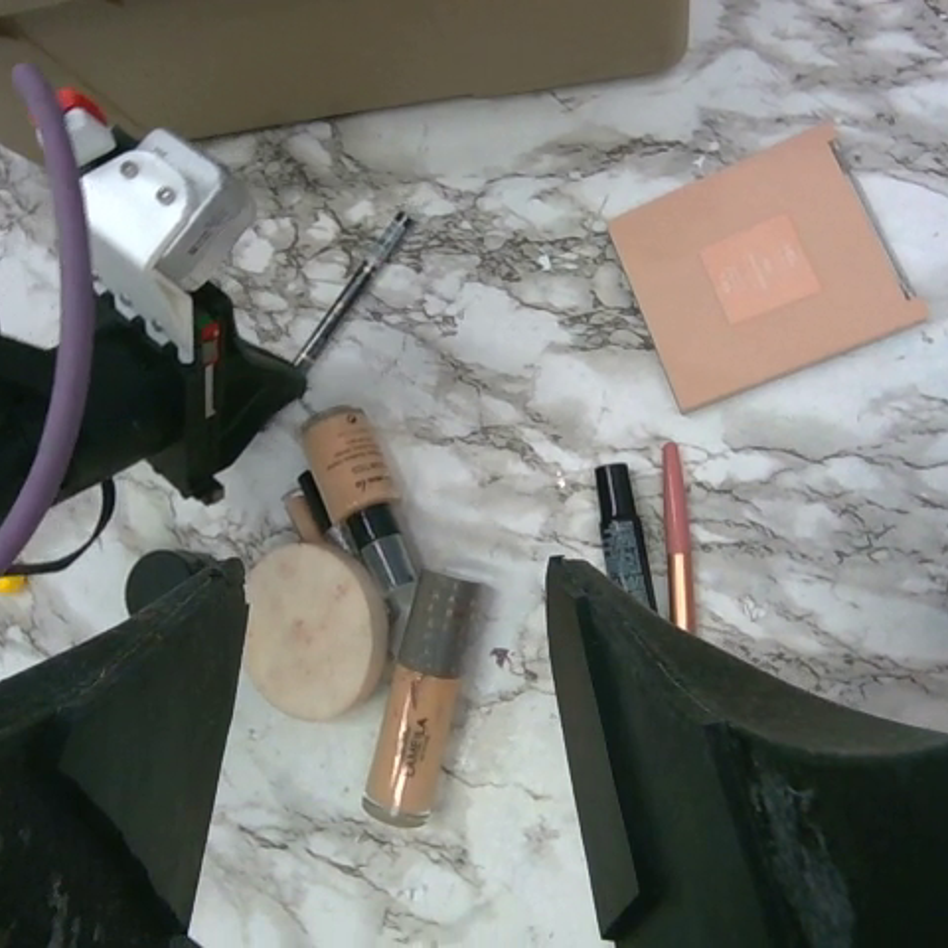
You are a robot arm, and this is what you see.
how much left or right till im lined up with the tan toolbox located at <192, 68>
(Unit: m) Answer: Left 0.113m.
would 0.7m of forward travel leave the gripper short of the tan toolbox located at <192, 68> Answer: No.
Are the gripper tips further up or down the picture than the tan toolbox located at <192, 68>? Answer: Down.
